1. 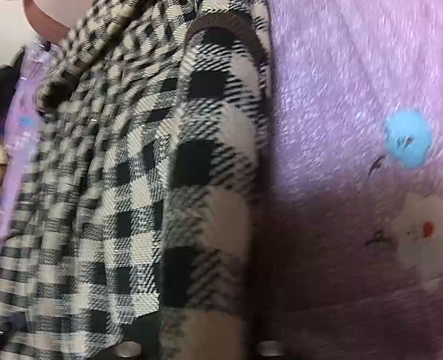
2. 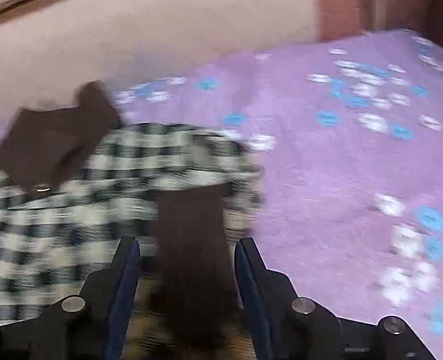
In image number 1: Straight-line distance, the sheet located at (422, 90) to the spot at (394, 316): 0.081 meters.
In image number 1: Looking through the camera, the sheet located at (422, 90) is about 0.095 meters away.
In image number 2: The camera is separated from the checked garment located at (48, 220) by 0.239 meters.
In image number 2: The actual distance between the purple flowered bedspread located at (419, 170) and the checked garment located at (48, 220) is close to 0.332 meters.
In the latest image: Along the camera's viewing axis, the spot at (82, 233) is 0.226 meters out.
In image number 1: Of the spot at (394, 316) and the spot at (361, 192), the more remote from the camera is the spot at (361, 192).
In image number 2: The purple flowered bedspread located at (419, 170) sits 0.243 meters from the camera.
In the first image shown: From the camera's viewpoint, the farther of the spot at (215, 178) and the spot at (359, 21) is the spot at (359, 21).
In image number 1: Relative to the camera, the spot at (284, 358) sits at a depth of 0.074 meters.
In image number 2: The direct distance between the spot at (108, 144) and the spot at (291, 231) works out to 0.186 meters.
